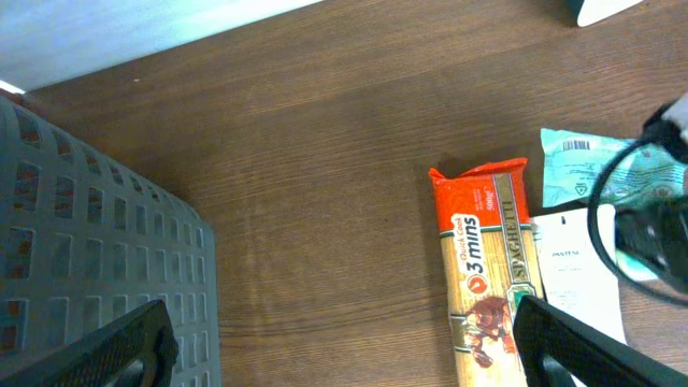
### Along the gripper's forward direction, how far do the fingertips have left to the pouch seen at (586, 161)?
23.5 centimeters

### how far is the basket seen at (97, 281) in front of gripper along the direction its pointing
10.0 centimeters

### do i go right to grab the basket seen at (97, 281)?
No

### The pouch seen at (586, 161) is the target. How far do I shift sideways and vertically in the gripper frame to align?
22.7 centimeters right, 4.3 centimeters down

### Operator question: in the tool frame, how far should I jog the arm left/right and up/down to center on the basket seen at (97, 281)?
15.5 centimeters left, 7.2 centimeters down

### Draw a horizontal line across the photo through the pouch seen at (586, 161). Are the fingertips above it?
No

